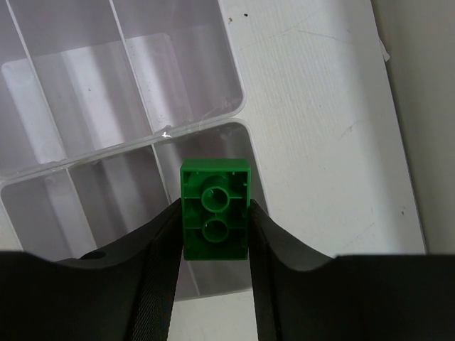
Considering only the image's vertical axis, the way the green lego at column 216, row 213 lies from the containers at column 106, row 153 is down.
Decreasing the gripper's distance from the containers at column 106, row 153 requires a lateral move to the left.
For the green lego at column 216, row 213 to get to the containers at column 106, row 153, it must be dragged across the image to the left.
